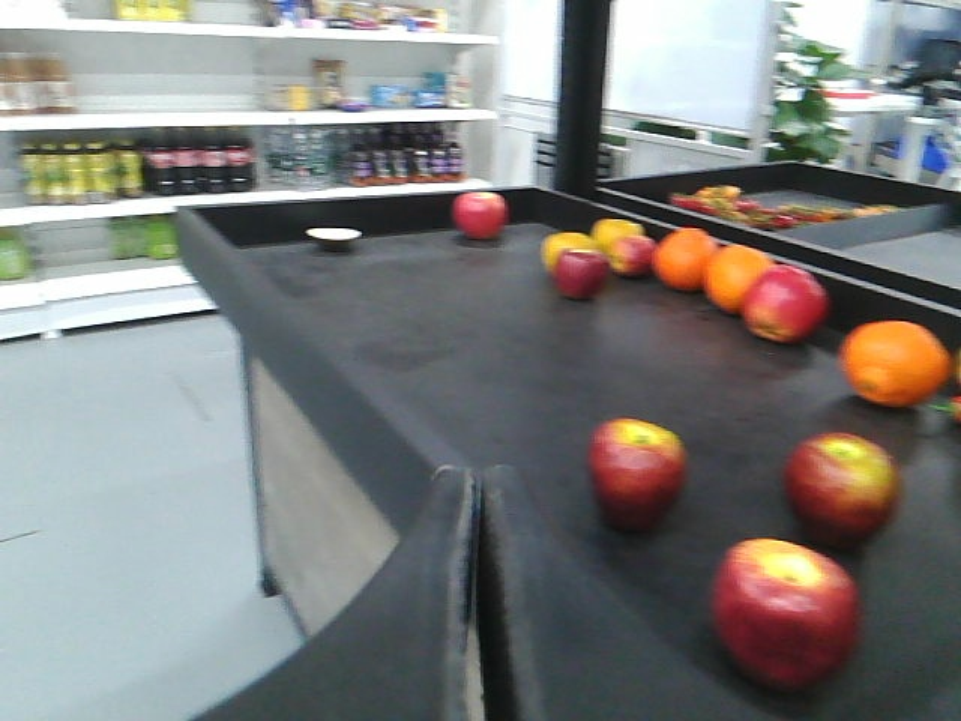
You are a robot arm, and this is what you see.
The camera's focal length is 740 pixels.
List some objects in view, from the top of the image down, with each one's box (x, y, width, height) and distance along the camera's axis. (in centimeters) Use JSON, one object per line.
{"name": "brown jar", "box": [33, 54, 44, 59], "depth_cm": 253.6}
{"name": "dark beverage bottle", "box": [201, 129, 27, 65], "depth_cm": 281.4}
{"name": "dark beverage bottle", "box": [173, 129, 28, 66], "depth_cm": 275.9}
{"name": "dark beverage bottle", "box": [225, 129, 29, 63], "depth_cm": 286.0}
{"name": "dark beverage bottle", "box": [146, 132, 31, 63], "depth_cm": 271.6}
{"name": "dark beverage bottle", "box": [350, 132, 22, 54], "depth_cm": 308.3}
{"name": "red apple", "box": [452, 191, 56, 49], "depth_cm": 134.8}
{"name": "yellow fruit", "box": [590, 218, 54, 37], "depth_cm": 126.2}
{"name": "orange fruit", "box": [652, 227, 66, 64], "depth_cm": 112.7}
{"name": "yellow fruit", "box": [541, 231, 55, 41], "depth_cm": 116.5}
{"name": "red apple", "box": [608, 236, 48, 42], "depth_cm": 118.8}
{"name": "orange fruit", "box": [704, 245, 69, 69], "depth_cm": 103.7}
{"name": "red apple", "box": [553, 249, 57, 51], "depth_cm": 107.2}
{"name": "red apple", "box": [742, 264, 87, 78], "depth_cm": 93.5}
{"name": "orange fruit", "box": [839, 320, 113, 87], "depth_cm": 77.7}
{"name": "red apple", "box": [589, 418, 97, 114], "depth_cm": 54.8}
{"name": "red apple", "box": [785, 433, 116, 115], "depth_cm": 54.2}
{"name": "red apple", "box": [712, 538, 148, 153], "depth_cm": 42.2}

